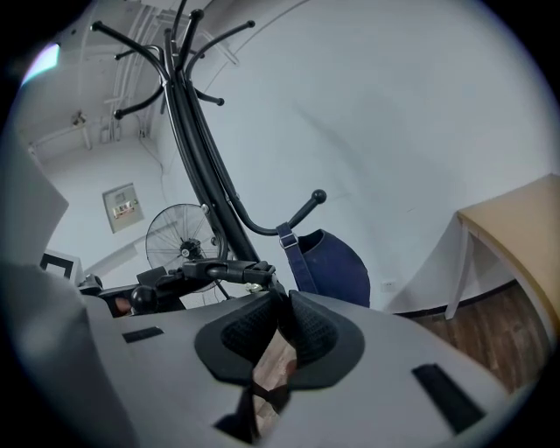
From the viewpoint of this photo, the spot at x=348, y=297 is 7 inches away.
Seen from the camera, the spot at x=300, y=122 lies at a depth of 23 inches.
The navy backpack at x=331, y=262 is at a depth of 7 inches.
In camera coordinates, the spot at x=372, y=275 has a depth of 28 inches.
